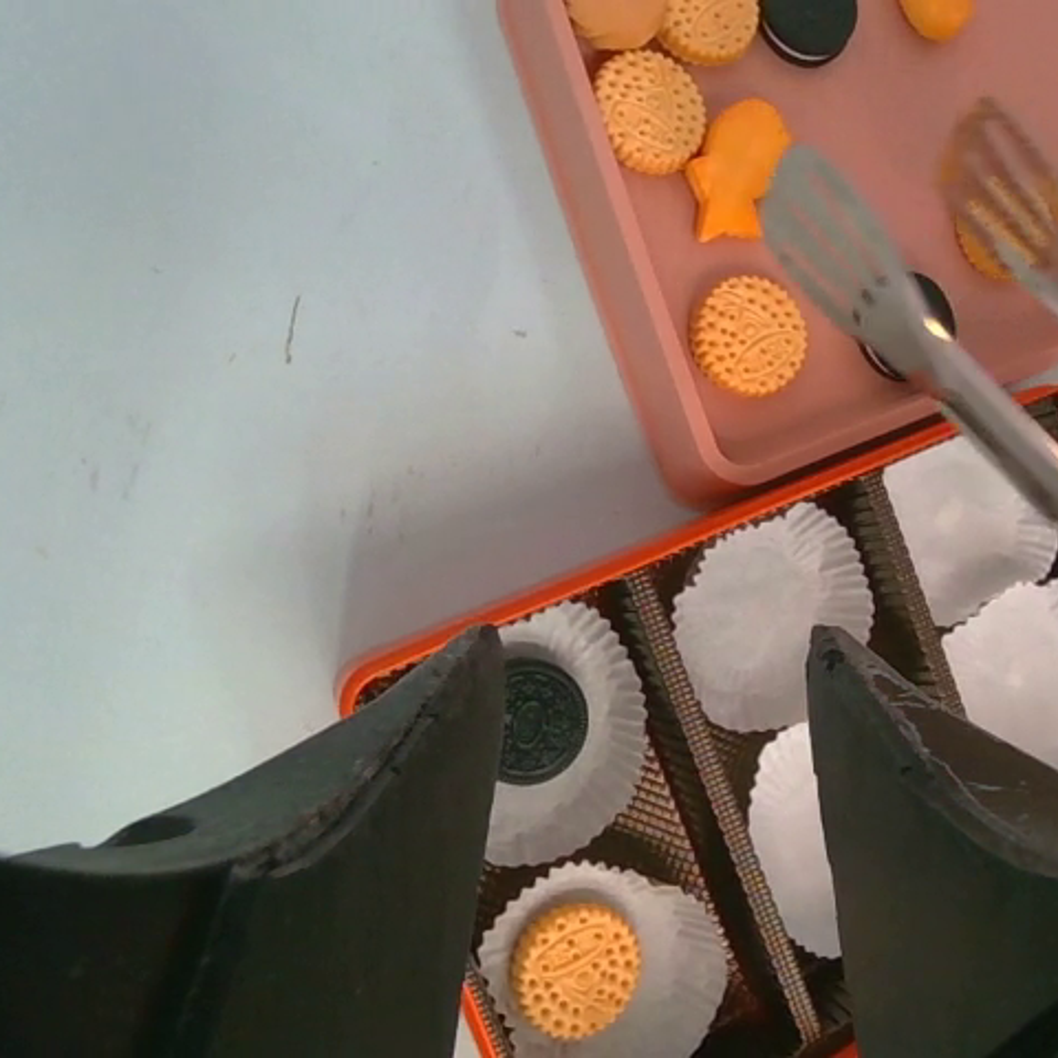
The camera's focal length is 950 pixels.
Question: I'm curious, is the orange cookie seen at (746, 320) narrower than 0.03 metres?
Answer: no

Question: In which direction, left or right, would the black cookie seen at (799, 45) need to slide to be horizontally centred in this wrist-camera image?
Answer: left

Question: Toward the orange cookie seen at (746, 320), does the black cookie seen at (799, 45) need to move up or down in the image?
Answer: down

